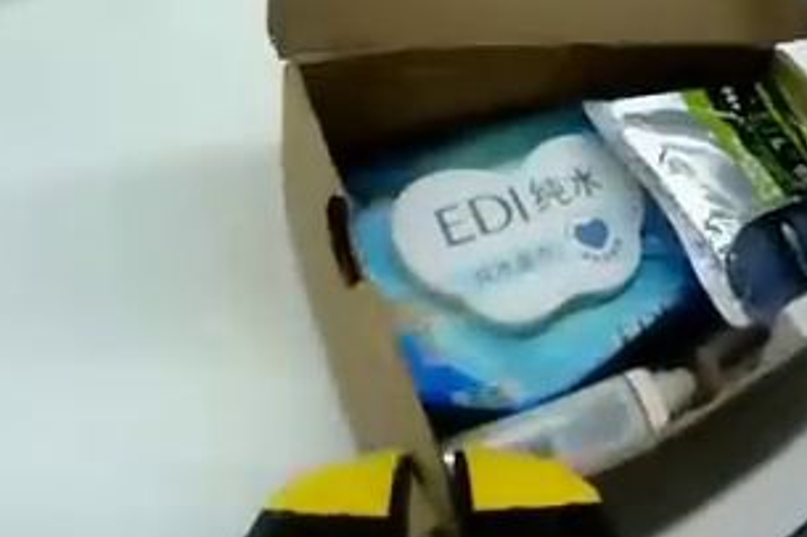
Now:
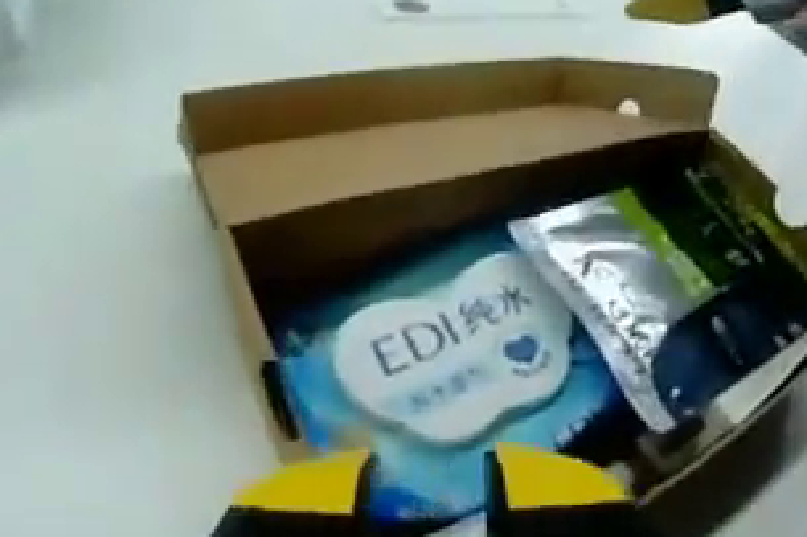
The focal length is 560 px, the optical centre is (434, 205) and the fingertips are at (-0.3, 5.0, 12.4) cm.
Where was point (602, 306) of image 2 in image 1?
[677, 196]
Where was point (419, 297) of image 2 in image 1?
[488, 169]
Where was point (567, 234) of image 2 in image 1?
[643, 123]
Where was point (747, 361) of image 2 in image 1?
out of view
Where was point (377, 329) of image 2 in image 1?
[442, 197]
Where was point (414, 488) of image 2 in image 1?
[470, 371]
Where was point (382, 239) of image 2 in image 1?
[454, 104]
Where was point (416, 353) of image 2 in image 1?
[483, 226]
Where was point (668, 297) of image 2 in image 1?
[741, 197]
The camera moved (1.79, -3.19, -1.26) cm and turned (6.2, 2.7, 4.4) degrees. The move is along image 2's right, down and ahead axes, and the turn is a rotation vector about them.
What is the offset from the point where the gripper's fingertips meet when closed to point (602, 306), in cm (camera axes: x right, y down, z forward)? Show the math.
In image 1: (677, 196)
Lens distortion: too large to triangulate
Depth by eye ~ 23.3 cm
Right of the camera ~ 7.3 cm
Down from the camera ~ 4.4 cm
Offset = (right, down, depth) - fingertips = (7.3, 4.4, 23.3) - (-0.3, 5.0, 12.4) = (7.6, -0.6, 10.9) cm
Between the fingers? no
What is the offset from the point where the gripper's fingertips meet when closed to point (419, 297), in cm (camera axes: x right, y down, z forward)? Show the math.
In image 1: (488, 169)
Lens distortion: small
With the camera's turn undone = (488, 169) rotated by (-6.2, -2.7, -4.4) degrees = (461, 227)
Shift in y = 227 - 297 = -70 px
Pixels from centre = 227 - 205 = 22 px
Depth = (focal length * move down - pixels from centre * move ahead) / shift = (560 * (-3.19) - 22 * (-1.26)) / (-70) = (-1786.4 - (-27.72)) / (-70) = -1758.68 / (-70) = 25.1 cm
Right of the camera = (x - centre x) * depth / focal length = (419 - 434) * 25.1 / 560 = -0.7 cm
Down from the camera = (y - centre y) * depth / focal length = (297 - 205) * 25.1 / 560 = 4.1 cm
Offset = (right, down, depth) - fingertips = (-0.7, 4.1, 25.1) - (-0.3, 5.0, 12.4) = (-0.4, -0.9, 12.7) cm
Between the fingers? no
